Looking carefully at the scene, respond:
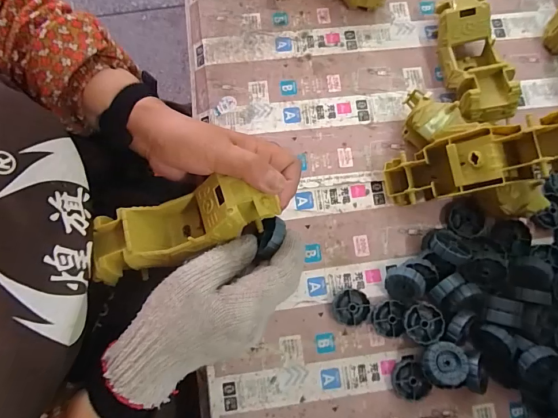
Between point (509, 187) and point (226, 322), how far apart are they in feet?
0.983

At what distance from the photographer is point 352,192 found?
0.405 m

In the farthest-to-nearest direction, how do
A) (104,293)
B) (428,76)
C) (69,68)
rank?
1. (428,76)
2. (104,293)
3. (69,68)

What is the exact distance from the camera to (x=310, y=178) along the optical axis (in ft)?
1.332

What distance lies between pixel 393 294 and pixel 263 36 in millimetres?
340

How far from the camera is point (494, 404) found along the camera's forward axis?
377 mm

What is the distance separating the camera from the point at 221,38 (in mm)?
440

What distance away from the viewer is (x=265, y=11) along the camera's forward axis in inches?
17.57

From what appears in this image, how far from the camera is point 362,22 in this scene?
0.447 meters

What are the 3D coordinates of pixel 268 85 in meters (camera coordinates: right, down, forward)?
(-0.013, -0.149, 0.429)

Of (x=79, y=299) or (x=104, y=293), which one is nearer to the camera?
(x=79, y=299)

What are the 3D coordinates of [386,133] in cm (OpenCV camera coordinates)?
(12.6, -8.9, 41.7)

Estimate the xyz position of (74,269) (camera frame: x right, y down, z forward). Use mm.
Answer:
(-158, 47, 277)

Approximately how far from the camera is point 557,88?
436 mm

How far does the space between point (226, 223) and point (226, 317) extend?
2.82 inches

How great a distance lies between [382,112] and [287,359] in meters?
0.298

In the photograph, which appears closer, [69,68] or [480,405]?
[69,68]

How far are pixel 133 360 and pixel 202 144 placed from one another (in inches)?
6.60

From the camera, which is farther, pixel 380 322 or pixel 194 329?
pixel 380 322

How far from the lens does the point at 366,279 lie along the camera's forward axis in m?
0.392

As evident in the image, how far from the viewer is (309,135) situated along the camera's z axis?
415mm

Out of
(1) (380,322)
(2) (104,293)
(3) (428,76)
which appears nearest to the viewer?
(2) (104,293)

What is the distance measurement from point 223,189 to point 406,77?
286 millimetres
